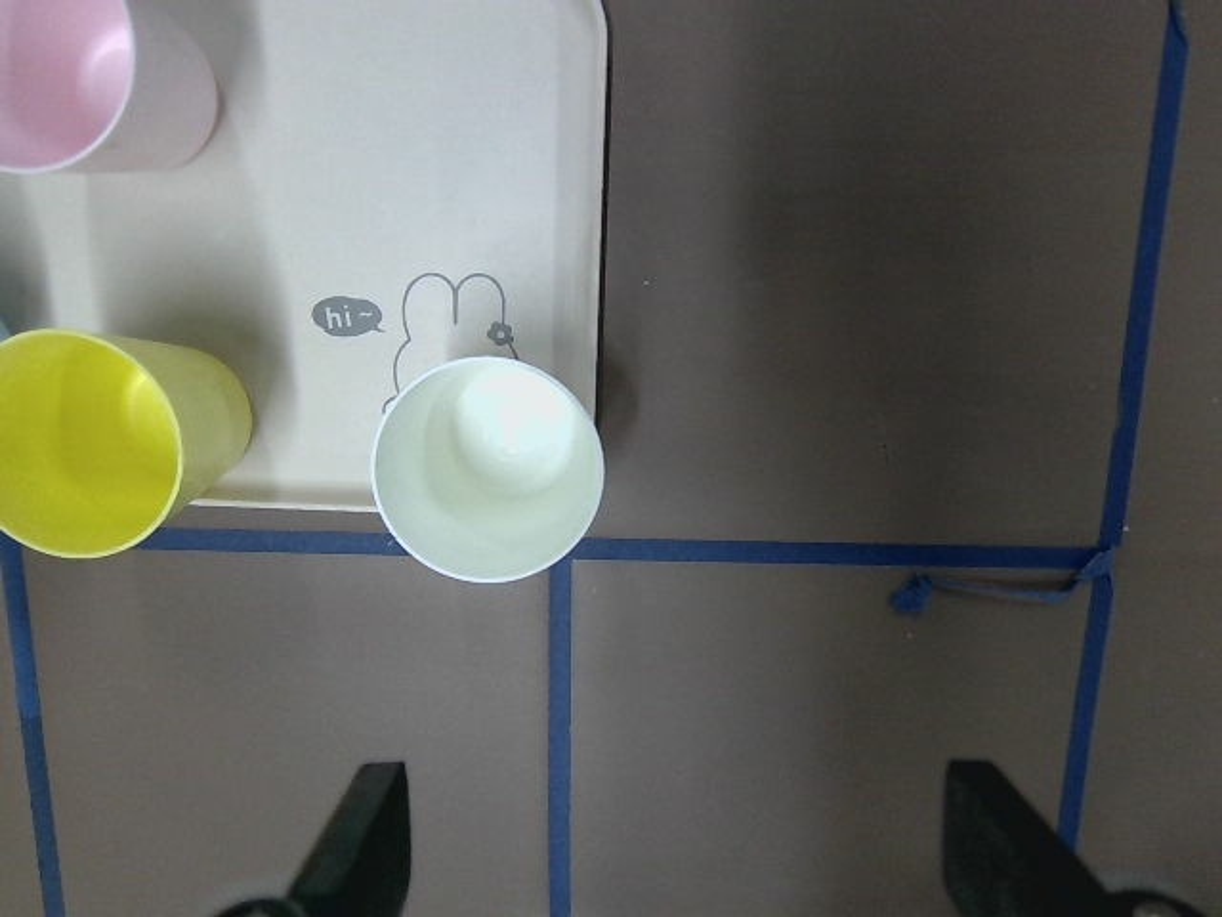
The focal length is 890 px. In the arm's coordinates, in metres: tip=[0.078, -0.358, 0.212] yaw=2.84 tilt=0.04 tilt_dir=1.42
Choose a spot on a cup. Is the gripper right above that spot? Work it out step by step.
Cup: pixel (121, 428)
Spot straight below the gripper: (645, 516)
Error right in the image ≈ -0.206 m
Error up in the image ≈ 0.047 m
Image right, in the arm's axes = (cos(yaw), sin(yaw)) = (cos(2.84), sin(2.84)) = (-0.955, 0.297)
Image up, in the arm's axes = (-sin(yaw), cos(yaw)) = (-0.297, -0.955)
Move = error right × image right + error up × image up = -0.206 × (-0.955, 0.297) + 0.047 × (-0.297, -0.955) = (0.183, -0.106) m
Target = tip + move = (0.078, -0.358) + (0.183, -0.106) = (0.261, -0.464) m
Distance to move = √(0.183² + (-0.106)²) = 0.211 m
Lined up (within 0.02 m)? 0.211 ≥ 0.02, so no
